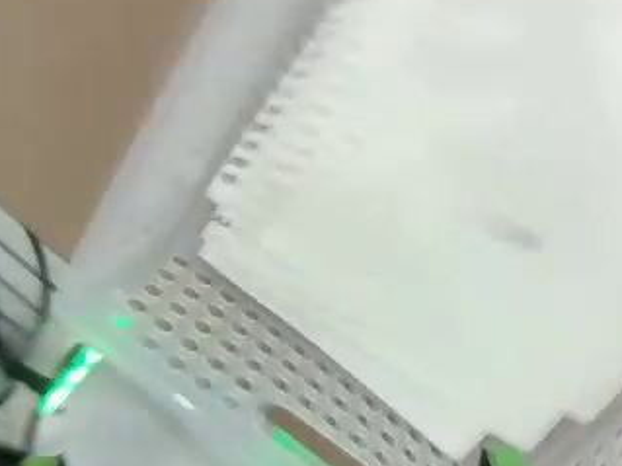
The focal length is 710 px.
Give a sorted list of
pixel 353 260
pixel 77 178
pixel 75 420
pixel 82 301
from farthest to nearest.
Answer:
pixel 75 420, pixel 77 178, pixel 353 260, pixel 82 301

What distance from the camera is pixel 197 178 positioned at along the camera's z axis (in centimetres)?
27.7

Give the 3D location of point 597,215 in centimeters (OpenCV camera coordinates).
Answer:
(10.4, -0.8, 24.5)

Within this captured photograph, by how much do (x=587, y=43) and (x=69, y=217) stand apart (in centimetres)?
22.8

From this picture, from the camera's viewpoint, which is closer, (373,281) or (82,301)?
(82,301)

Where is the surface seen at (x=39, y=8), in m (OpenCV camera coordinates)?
(-0.114, -0.097, 0.277)

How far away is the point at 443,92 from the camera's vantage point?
0.799ft

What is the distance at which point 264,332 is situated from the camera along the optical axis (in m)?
0.28

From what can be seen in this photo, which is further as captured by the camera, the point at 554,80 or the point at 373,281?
the point at 373,281

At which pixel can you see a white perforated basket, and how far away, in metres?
(355,404), 0.283 metres

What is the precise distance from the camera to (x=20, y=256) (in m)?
0.51

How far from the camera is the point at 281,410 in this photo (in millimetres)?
261

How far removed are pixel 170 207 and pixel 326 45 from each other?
0.08 m

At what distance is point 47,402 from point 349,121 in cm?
31.0

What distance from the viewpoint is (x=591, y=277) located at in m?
0.25

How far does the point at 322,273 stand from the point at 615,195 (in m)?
0.12

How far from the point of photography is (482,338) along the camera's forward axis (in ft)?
0.90

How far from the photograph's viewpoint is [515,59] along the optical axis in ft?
0.76
